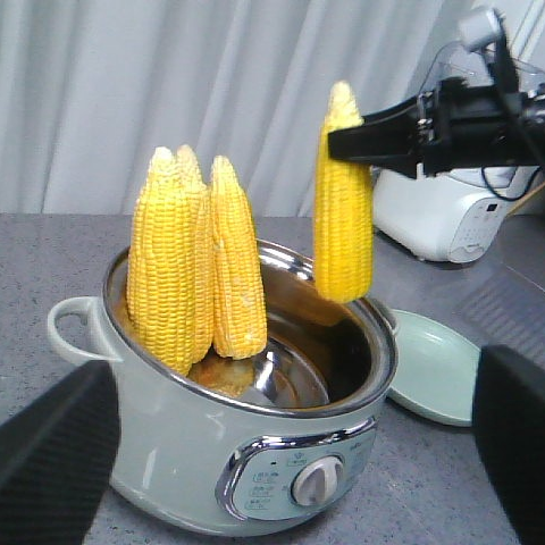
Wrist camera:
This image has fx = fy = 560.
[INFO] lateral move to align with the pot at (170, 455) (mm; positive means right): -76
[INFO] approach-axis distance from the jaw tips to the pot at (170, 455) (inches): 7.6
